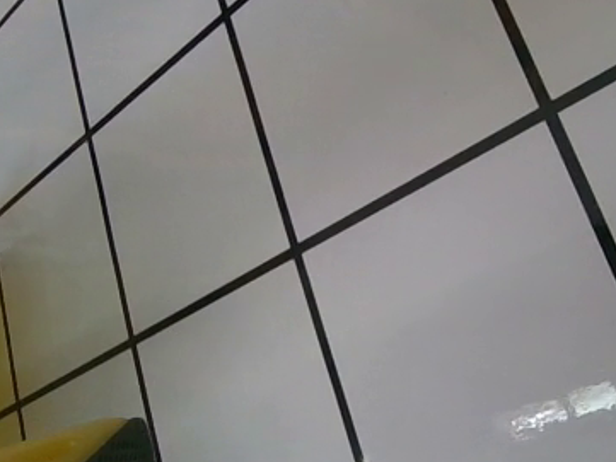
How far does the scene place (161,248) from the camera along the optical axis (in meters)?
0.28

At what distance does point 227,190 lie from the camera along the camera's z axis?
0.26 metres

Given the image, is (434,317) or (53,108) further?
(53,108)

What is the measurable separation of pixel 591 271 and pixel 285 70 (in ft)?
0.43

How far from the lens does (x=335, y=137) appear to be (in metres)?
0.23

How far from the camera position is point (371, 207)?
0.22m

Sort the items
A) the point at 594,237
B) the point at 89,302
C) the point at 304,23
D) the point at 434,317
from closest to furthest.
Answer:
the point at 594,237 < the point at 434,317 < the point at 304,23 < the point at 89,302

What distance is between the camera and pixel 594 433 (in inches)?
6.60

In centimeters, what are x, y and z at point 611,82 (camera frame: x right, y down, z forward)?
(7.9, -3.9, 16.7)

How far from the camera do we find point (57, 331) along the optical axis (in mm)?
335

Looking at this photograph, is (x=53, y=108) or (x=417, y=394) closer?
(x=417, y=394)

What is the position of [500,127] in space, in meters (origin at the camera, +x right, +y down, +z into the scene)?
(0.055, -0.030, 0.187)

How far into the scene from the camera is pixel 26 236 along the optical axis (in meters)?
0.36

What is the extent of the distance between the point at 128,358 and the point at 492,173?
0.18 m

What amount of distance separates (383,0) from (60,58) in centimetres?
19.3

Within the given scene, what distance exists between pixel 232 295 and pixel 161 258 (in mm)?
45

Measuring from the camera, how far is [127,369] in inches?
11.71

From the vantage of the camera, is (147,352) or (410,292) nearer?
(410,292)

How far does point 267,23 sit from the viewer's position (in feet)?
0.82

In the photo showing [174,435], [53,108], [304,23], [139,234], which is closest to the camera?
[304,23]

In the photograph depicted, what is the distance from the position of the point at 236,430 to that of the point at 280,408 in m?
0.02

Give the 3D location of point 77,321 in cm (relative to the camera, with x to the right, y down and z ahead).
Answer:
(-10.4, 4.1, 32.3)
